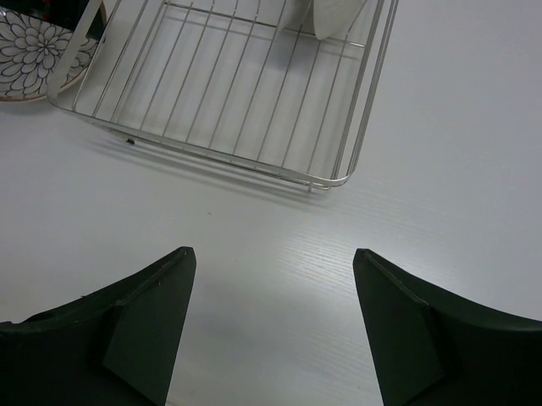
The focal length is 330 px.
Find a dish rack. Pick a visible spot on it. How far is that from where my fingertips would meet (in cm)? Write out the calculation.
Where the fingertips would meet: pixel (270, 255), depth ~ 14.9 cm
Dish rack: pixel (207, 80), depth ~ 43.9 cm
Forward = object depth - fingertip depth = 43.9 - 14.9 = 29.0 cm
Right of the fingertips ~ -8.9 cm
Down from the fingertips ~ -18.9 cm
Total distance = sqrt(forward**2 + right**2 + down**2) = sqrt(29.0**2 + (-8.9)**2 + (-18.9)**2) = 35.7 cm
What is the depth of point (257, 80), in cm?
43.4
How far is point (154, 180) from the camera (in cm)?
41.2
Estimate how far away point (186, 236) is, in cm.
39.5
